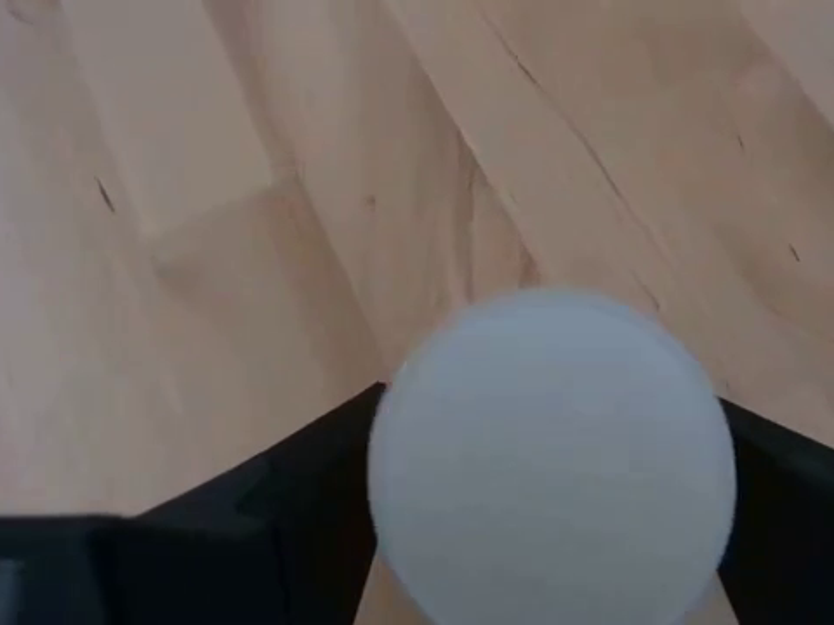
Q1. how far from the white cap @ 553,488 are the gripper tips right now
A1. roughly 4.3 cm

